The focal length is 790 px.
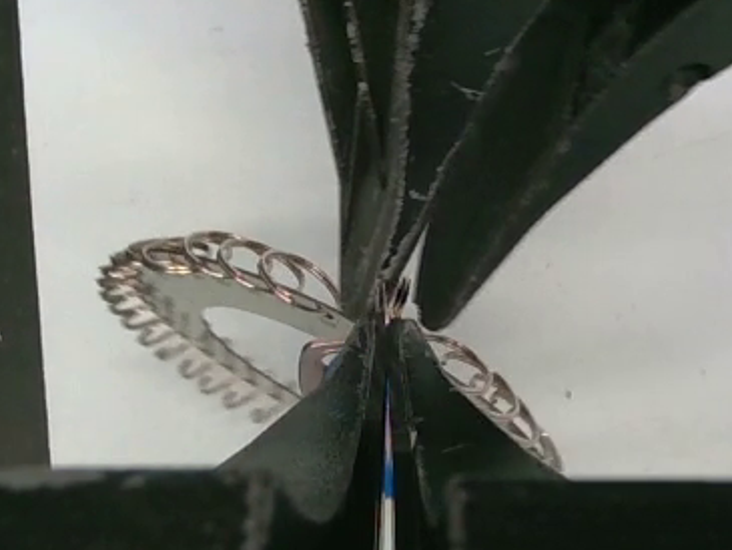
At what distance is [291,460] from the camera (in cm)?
8.2

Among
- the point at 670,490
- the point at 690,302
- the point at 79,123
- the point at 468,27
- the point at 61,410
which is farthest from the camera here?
the point at 690,302

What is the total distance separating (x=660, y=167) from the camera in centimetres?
46.3

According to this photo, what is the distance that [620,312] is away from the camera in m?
0.43

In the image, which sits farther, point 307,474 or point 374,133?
point 374,133

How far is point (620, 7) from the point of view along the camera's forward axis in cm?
11.5

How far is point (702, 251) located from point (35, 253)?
36.0 cm

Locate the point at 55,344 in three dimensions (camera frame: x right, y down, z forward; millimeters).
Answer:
(-135, 30, 347)

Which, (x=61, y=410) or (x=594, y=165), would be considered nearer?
(x=594, y=165)

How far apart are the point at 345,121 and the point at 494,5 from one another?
0.06 m

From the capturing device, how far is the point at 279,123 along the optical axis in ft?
1.33

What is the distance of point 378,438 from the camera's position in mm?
92

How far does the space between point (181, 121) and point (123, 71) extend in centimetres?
3.9

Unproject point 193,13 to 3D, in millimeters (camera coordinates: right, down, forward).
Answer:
(-91, -138, 411)

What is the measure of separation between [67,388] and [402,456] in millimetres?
292

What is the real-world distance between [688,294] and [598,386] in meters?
0.09

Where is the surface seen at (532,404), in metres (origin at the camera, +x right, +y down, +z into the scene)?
(0.084, 0.065, 0.397)

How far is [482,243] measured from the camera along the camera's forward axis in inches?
5.90

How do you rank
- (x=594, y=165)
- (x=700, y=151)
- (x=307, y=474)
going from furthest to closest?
(x=700, y=151) > (x=594, y=165) > (x=307, y=474)

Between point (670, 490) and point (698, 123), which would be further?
point (698, 123)

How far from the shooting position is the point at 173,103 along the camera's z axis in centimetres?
39.3

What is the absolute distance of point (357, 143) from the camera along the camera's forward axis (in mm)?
153

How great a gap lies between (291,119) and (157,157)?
0.07 m
